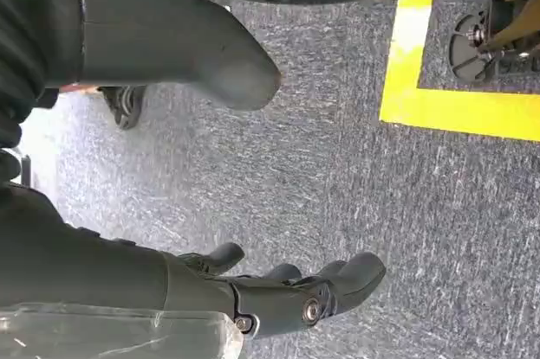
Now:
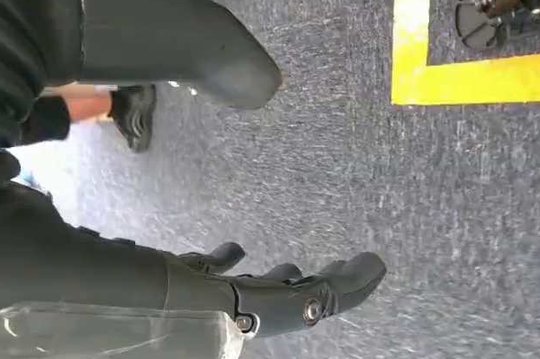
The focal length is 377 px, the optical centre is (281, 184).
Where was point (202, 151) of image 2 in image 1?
[189, 138]
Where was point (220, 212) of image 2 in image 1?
[199, 200]
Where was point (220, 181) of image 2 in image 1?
[203, 170]
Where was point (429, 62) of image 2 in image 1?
[419, 85]
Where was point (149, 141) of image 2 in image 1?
[137, 119]
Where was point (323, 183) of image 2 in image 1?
[304, 187]
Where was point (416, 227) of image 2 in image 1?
[386, 242]
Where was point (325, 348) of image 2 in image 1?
[285, 347]
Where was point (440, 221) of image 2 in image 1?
[410, 240]
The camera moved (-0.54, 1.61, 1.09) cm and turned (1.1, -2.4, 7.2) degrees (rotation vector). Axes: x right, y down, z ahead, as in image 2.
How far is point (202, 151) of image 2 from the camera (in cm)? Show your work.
In image 1: (189, 138)
Lens distortion: small
Corrected for the turn = (189, 138) rotated by (-1.1, 2.4, -7.2) degrees = (201, 156)
Disparity in y = 156 - 151 = 5 px, too small to triangulate
Depth by eye ≈ 115.1 cm
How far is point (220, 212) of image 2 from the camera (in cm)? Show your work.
In image 1: (199, 200)
Lens distortion: small
Corrected for the turn = (199, 200) rotated by (-1.1, 2.4, -7.2) degrees = (218, 216)
Disparity in y = 216 - 212 = 4 px, too small to triangulate
Depth by eye ≈ 111.7 cm
